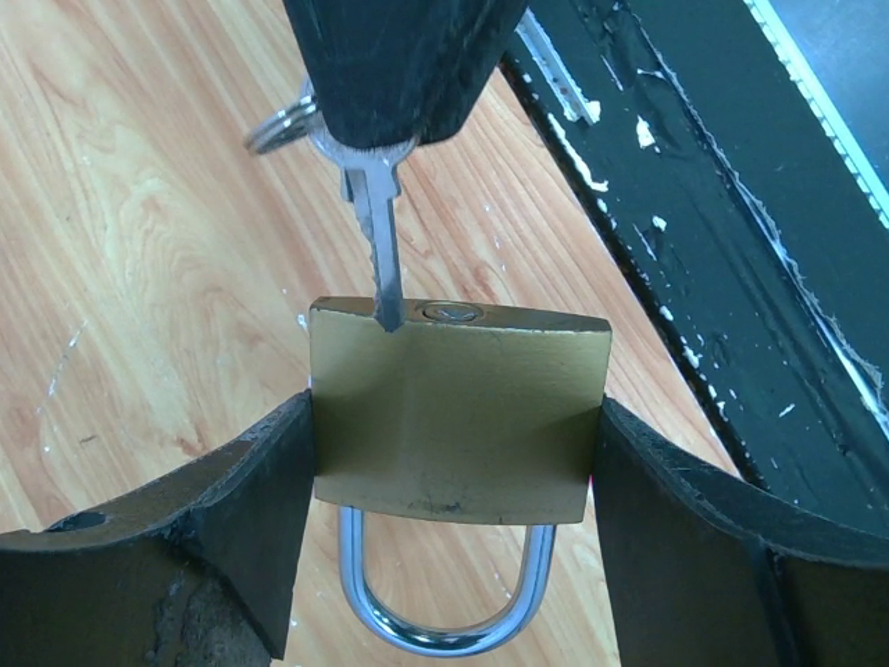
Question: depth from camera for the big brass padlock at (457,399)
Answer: 13.0 centimeters

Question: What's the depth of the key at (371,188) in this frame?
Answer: 9.1 centimeters

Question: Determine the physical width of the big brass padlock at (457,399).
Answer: 6.4 centimeters

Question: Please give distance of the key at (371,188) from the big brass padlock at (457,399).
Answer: 5.5 centimeters

